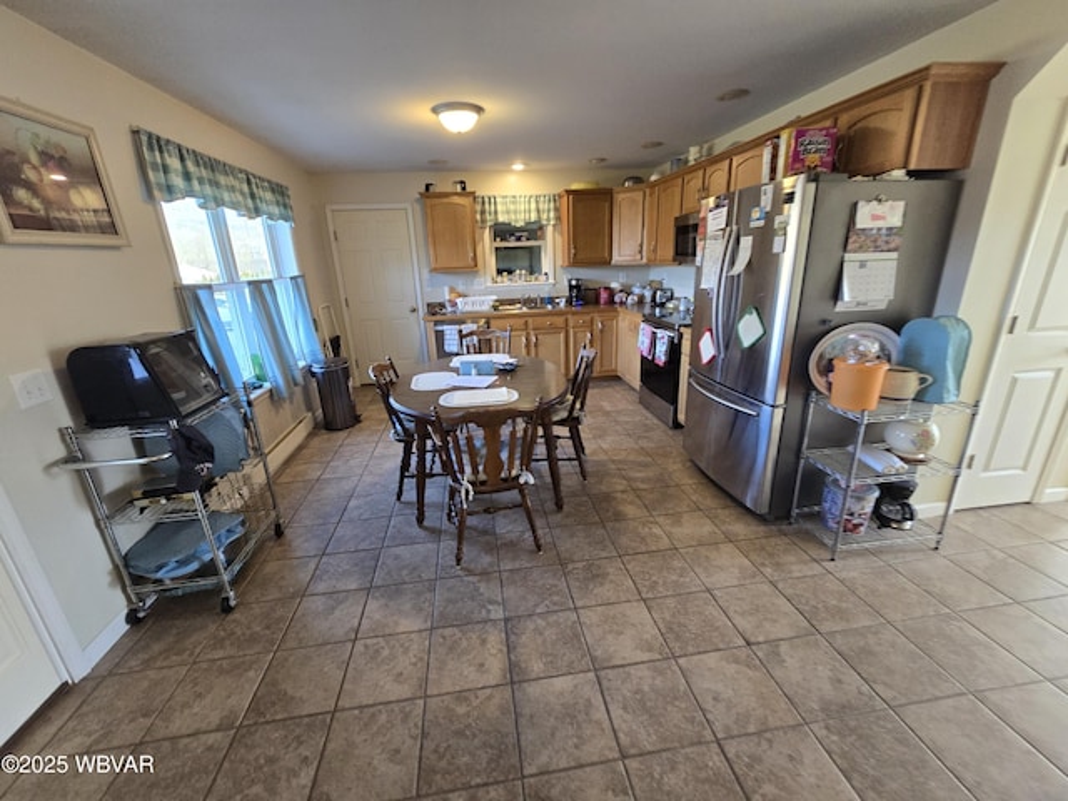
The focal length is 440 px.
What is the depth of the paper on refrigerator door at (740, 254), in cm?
231.4
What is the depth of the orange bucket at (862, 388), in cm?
192.1
